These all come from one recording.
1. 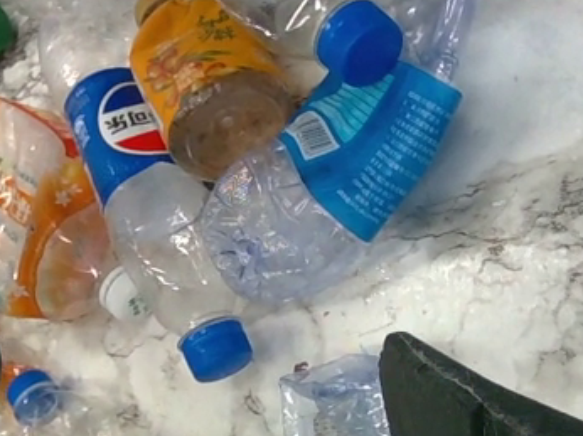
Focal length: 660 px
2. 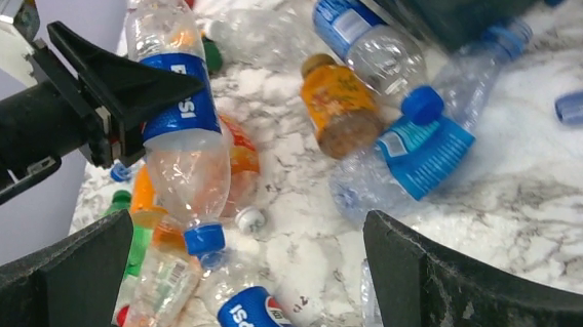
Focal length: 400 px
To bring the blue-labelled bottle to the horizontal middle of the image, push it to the right.
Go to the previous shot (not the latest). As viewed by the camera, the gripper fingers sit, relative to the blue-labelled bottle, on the right.
